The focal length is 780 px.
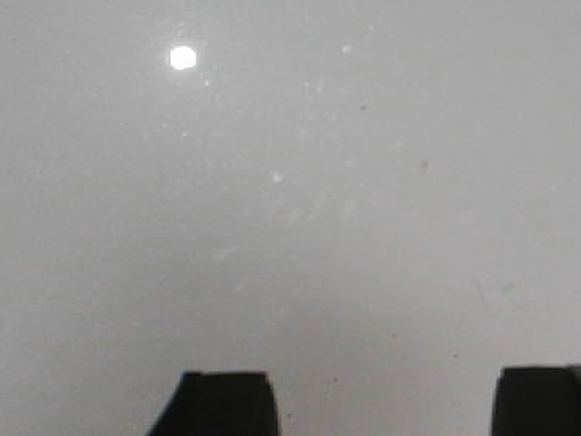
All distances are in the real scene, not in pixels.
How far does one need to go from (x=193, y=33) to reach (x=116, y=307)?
12.7 centimetres

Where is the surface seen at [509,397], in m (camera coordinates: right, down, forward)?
(0.028, 0.023, 0.098)

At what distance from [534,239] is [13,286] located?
20.8 cm

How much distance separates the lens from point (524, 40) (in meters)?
0.349

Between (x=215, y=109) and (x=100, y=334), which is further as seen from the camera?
(x=215, y=109)

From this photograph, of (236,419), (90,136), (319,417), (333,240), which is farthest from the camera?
(90,136)

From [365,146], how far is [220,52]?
78 millimetres

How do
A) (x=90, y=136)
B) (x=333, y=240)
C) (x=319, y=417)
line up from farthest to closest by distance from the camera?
(x=90, y=136), (x=333, y=240), (x=319, y=417)

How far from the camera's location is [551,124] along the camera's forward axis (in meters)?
0.333

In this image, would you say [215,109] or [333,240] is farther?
[215,109]

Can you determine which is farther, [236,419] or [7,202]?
[7,202]

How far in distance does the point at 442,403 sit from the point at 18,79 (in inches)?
8.79

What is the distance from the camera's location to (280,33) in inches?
13.90

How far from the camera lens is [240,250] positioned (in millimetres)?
317

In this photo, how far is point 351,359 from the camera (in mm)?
299

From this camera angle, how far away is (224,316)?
307 millimetres

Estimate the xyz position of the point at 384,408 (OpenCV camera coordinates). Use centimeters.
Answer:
(3.6, 7.2, 29.2)

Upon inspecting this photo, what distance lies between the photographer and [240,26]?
35.5 cm

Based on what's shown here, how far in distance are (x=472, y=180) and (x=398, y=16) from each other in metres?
0.087

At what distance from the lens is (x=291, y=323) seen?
30.5cm

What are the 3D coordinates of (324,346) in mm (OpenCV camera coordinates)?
(13, 50, 301)

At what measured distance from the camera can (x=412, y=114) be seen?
13.25 inches

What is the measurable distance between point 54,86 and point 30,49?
0.021 m
